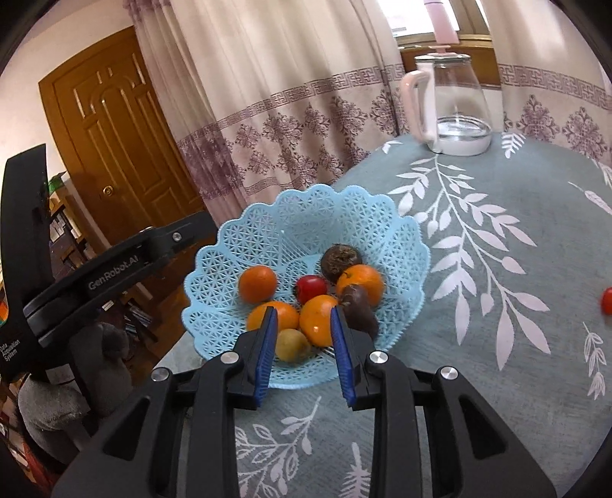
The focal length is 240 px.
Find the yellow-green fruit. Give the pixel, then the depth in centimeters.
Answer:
[291, 345], 15.6 centimeters

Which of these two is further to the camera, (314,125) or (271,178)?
(271,178)

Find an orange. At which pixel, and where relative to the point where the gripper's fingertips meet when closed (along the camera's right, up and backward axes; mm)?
[288,315], offset (-13, -12, -50)

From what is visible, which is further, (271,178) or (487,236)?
(271,178)

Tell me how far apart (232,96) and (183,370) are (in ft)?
3.73

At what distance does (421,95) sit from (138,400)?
0.47 metres

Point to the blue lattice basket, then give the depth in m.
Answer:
(306,215), 0.272 m

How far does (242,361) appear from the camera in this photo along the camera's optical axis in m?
0.08

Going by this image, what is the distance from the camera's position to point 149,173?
1.33 metres

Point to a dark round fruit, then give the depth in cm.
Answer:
(339,261), 21.4 cm

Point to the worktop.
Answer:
(516,345)

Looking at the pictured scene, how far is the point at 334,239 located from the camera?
260 millimetres

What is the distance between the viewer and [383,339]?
0.13 meters

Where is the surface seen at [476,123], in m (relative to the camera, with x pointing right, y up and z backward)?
(0.336, 0.252, -0.315)

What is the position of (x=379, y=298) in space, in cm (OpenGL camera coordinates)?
(6.1, -3.6, -18.0)

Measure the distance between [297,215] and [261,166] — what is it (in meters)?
1.02

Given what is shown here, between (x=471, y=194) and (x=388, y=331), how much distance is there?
0.766ft

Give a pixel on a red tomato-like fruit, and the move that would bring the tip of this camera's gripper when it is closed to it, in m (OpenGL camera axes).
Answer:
(310,288), offset (0.004, 0.006, -0.070)

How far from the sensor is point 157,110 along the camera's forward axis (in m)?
1.20

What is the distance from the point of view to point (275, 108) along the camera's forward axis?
703 millimetres

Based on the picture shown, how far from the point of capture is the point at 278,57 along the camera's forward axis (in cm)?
57.2

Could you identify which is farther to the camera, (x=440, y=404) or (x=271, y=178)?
(x=271, y=178)

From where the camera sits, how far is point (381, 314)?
6.66 inches
